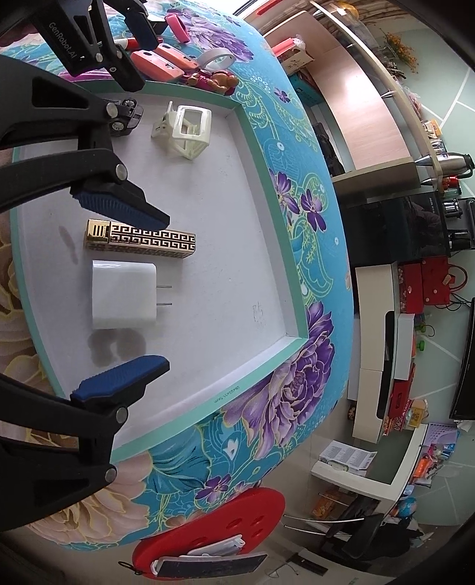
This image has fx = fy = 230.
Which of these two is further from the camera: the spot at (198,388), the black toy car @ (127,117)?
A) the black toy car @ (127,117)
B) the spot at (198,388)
B

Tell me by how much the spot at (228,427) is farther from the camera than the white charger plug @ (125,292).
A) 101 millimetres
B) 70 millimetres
B

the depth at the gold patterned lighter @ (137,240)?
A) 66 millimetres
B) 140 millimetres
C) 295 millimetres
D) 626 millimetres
B

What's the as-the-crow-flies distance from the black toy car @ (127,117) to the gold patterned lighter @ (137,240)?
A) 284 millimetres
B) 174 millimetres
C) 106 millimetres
C

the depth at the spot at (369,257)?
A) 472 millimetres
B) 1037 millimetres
B

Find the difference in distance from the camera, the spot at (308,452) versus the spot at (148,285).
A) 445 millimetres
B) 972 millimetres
B

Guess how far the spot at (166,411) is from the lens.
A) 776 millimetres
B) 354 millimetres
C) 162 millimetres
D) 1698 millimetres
C

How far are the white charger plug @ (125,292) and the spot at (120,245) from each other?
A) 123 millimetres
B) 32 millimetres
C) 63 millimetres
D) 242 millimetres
B

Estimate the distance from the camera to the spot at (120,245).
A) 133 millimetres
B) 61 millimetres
A

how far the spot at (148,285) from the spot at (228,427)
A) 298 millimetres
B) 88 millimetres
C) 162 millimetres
C

